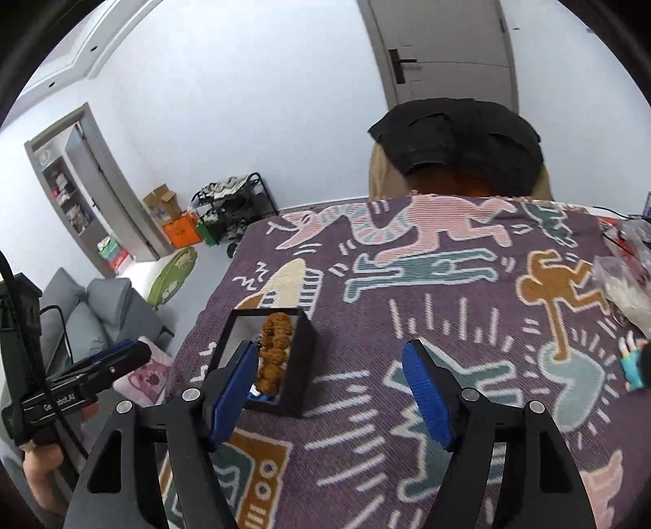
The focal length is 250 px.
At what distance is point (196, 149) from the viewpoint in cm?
165.5

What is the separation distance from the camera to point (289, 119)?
142.3 cm

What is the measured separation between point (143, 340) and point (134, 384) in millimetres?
277

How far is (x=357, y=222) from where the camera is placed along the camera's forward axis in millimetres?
462

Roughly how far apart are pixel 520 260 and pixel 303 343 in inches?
13.29

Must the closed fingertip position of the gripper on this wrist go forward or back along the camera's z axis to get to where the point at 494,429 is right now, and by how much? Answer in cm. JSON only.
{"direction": "back", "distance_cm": 7.2}

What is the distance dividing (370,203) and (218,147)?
1.752 meters

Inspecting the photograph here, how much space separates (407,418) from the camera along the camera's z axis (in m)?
0.219

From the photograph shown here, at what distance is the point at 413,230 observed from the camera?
41.1 centimetres

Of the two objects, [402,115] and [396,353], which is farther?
[402,115]

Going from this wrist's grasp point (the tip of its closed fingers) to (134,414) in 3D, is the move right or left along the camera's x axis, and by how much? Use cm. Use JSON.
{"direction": "left", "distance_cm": 7.3}

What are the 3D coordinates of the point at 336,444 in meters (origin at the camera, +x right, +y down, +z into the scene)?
(0.007, 0.171, 0.219)

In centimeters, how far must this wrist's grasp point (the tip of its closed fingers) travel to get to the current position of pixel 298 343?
14.4

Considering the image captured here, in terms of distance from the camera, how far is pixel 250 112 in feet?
4.595

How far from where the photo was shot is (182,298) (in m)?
1.761

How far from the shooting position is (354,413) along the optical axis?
0.239 meters

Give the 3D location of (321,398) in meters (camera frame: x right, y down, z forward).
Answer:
(-0.009, 0.134, 0.261)

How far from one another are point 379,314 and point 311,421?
0.518 feet

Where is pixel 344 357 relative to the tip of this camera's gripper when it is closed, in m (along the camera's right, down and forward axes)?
(0.017, 0.056, 0.162)

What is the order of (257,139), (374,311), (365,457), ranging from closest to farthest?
(365,457)
(374,311)
(257,139)

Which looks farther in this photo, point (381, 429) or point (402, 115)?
point (402, 115)

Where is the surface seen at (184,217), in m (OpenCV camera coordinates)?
(-1.416, -0.607, 2.108)

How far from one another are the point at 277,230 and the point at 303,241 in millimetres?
77

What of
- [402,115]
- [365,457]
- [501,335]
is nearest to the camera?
[365,457]

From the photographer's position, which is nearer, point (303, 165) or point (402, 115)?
point (402, 115)

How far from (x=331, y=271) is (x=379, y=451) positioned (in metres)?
0.271

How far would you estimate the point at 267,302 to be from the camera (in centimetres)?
38.9
